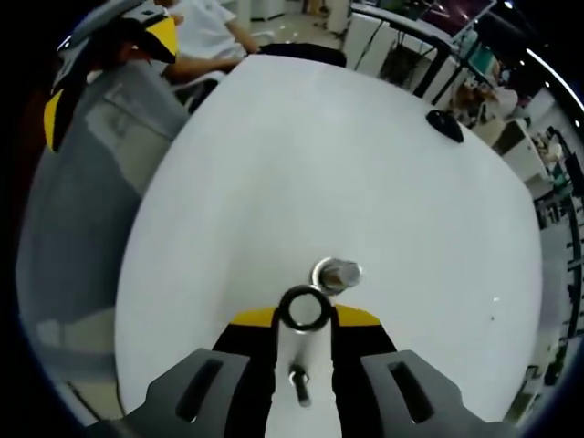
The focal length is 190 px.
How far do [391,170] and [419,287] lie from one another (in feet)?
0.512

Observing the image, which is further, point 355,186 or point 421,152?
point 421,152

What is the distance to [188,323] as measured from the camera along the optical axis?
0.506ft

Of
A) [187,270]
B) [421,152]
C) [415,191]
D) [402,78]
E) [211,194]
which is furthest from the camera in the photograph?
[402,78]

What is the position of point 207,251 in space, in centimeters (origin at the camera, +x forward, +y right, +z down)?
(18.0, -9.4, 3.0)

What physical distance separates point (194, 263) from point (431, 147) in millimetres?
393

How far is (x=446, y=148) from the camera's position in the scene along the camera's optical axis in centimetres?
27.4

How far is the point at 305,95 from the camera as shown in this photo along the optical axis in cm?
26.8

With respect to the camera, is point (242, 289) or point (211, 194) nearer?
point (242, 289)

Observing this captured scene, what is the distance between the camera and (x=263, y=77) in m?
0.281

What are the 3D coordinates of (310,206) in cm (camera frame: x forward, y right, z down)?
(20.6, 1.2, -1.7)

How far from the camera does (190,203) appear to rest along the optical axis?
19.4cm

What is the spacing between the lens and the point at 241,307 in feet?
0.548

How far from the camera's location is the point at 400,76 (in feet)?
4.129

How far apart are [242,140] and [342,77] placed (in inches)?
10.24

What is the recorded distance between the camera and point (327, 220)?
0.664ft

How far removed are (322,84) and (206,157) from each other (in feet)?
0.794
